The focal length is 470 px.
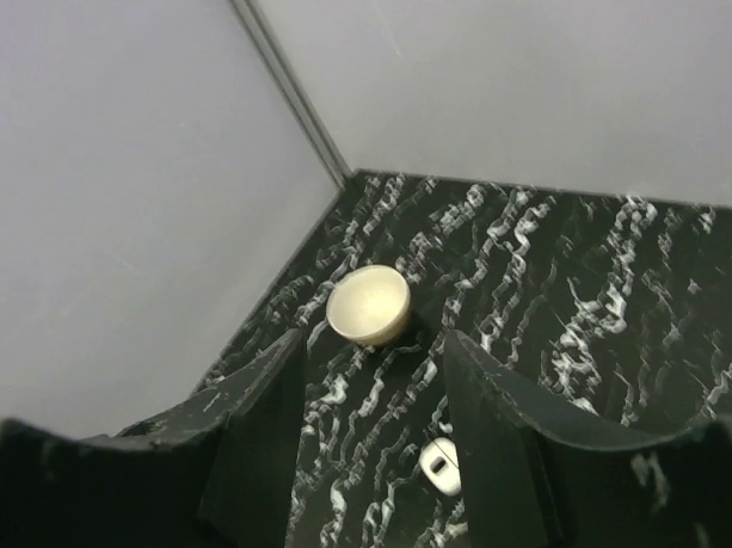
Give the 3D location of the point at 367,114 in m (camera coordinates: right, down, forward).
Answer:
(0.002, -0.269, 0.788)

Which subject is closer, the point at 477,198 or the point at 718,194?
the point at 718,194

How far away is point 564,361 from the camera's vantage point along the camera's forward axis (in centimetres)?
53.4

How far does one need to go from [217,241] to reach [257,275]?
0.342 feet

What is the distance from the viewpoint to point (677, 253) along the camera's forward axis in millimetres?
559

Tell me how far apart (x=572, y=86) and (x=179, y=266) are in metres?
0.603

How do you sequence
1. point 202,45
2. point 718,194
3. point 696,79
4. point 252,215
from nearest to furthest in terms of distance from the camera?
point 696,79, point 718,194, point 202,45, point 252,215

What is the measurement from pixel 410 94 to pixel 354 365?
1.341 ft

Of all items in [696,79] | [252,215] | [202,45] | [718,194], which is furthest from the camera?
[252,215]

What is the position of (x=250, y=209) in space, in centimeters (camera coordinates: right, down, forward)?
(-19.7, -11.0, 80.3)

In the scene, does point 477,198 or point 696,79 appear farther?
point 477,198

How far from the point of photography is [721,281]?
518mm

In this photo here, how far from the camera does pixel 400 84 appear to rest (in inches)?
27.34

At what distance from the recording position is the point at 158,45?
633 mm

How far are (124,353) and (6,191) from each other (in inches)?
10.37

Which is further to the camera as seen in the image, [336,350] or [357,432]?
[336,350]

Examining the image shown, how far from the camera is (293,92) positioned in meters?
0.803

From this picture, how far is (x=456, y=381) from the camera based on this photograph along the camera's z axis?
0.393 ft

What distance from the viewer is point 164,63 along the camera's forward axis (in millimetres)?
643

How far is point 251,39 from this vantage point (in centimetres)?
73.4

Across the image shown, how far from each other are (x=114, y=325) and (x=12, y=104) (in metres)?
0.299

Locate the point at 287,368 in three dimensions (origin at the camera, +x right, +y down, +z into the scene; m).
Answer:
(-0.020, 0.024, 0.118)

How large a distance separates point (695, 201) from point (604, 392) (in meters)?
0.296
